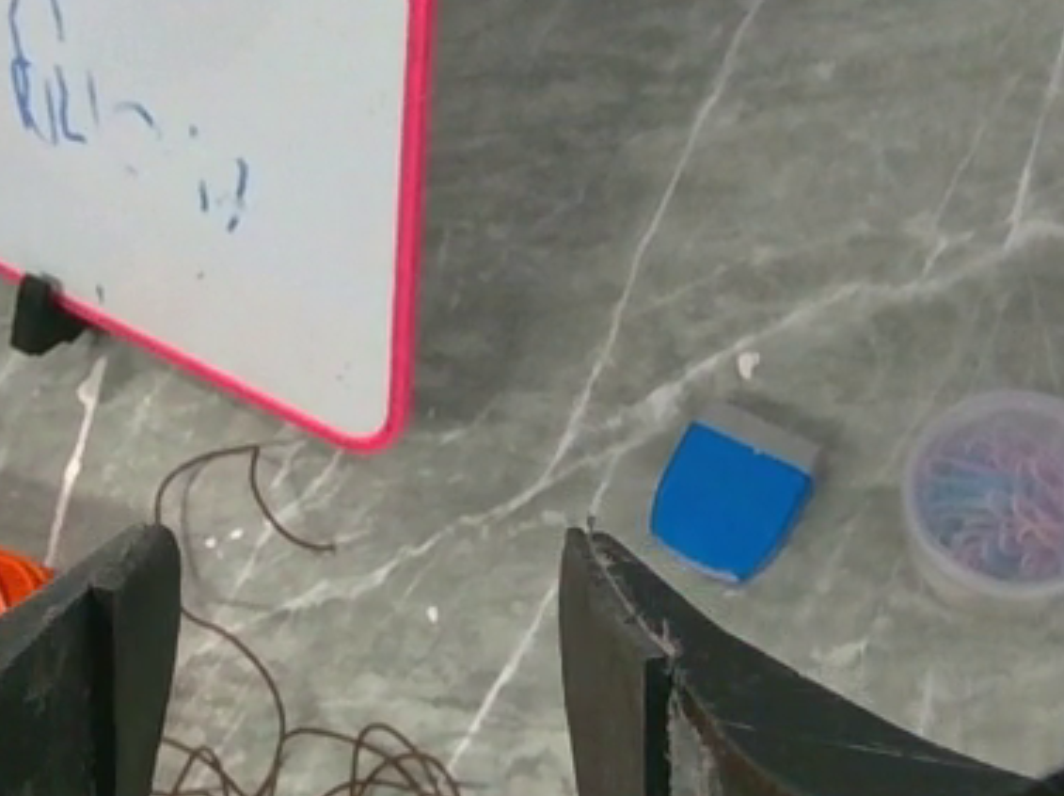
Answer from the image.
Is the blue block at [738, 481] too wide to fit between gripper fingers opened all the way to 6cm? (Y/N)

N

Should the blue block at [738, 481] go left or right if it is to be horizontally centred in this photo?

left

